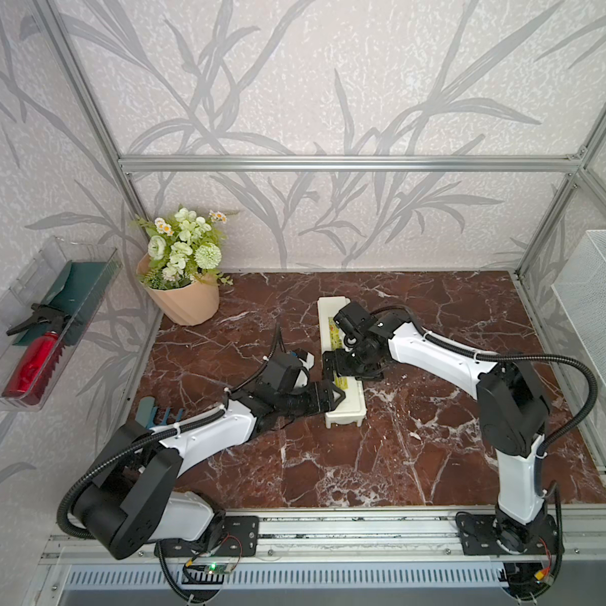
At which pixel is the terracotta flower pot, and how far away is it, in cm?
(197, 302), 97.0 cm
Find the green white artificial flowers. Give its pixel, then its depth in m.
(183, 251), 0.880 m
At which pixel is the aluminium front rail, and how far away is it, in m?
(583, 537), 0.764 m
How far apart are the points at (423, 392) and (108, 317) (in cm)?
83.8
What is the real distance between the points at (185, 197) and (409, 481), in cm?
93.8
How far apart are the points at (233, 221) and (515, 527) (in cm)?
100.7
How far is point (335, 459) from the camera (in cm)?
85.3
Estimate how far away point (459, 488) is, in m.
0.813
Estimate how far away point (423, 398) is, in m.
0.946
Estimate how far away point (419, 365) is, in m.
0.625
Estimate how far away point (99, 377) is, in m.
0.919
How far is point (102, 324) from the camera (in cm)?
93.4
